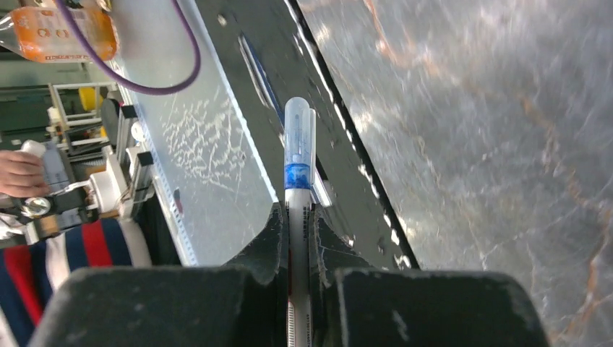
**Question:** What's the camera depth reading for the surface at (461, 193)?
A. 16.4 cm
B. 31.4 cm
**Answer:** A.

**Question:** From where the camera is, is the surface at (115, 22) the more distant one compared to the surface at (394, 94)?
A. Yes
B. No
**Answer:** A.

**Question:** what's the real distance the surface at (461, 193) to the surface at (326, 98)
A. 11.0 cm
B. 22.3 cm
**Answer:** A.

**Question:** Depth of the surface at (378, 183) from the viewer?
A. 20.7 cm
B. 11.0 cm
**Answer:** A.

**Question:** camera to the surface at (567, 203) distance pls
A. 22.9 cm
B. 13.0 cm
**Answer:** B.

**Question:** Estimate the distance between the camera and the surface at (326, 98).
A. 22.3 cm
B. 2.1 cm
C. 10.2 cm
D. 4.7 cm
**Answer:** A.

